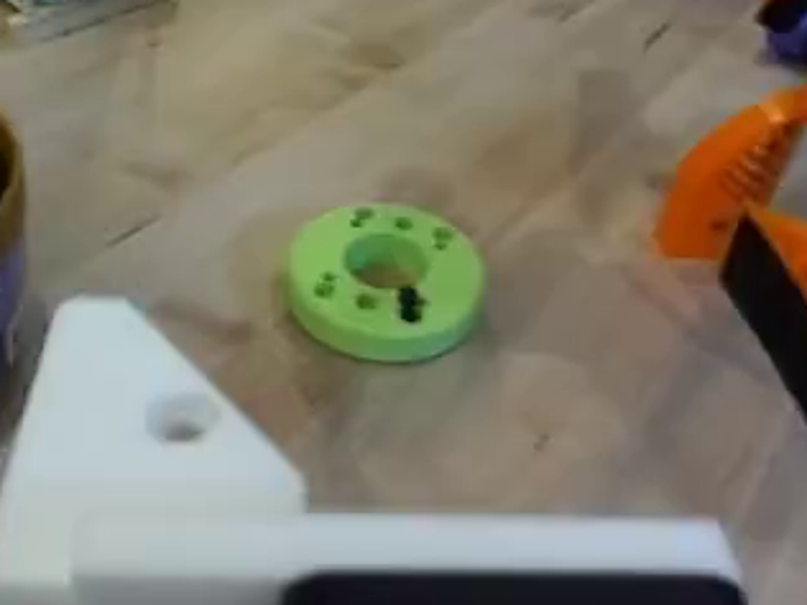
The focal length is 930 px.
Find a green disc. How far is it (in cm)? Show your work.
Position in the image: (386, 266)
Edges: (287, 283), (483, 283)
Apparent span = 483 − 287 = 196 px
Physical span ≈ 8.5 cm
Depth = focal length × physical span / apparent span = 930 × 8.5 / 196 = 40.3 cm
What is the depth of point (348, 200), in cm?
47.9
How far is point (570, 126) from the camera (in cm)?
55.0
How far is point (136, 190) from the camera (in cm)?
47.6
